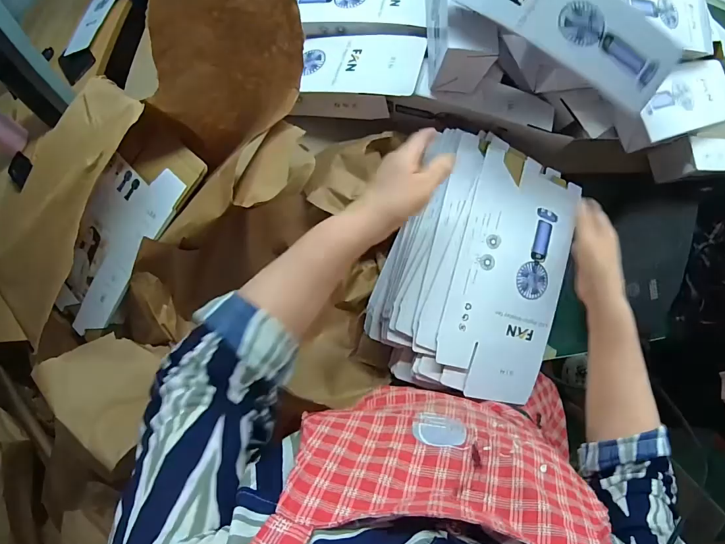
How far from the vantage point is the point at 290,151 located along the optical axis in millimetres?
374

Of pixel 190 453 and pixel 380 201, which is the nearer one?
pixel 190 453

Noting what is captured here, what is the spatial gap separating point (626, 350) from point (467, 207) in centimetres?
23.5

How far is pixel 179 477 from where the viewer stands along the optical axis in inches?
8.01

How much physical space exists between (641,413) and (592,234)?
20.0 cm

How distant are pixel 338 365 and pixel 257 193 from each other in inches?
9.20

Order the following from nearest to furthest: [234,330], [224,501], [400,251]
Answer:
[224,501]
[234,330]
[400,251]

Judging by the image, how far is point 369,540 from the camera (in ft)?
0.64

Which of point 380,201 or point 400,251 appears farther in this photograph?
point 400,251

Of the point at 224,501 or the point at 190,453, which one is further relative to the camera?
the point at 190,453

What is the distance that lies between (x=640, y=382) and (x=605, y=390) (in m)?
0.04

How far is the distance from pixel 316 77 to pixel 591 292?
0.42m

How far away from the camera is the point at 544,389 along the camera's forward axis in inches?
20.12

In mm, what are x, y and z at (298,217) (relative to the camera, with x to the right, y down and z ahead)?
(-81, -66, 497)

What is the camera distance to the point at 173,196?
46.1cm

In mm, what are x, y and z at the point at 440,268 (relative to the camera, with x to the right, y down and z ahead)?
(85, -3, 440)

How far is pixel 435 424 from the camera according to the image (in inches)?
12.34

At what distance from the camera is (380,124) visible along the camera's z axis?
495 mm

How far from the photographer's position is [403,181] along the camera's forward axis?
0.34 metres

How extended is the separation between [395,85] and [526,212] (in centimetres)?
21.9

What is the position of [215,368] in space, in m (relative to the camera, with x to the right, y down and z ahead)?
(-0.119, 0.074, 0.303)

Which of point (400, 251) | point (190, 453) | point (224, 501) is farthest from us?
point (400, 251)

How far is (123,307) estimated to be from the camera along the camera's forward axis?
1.698 ft
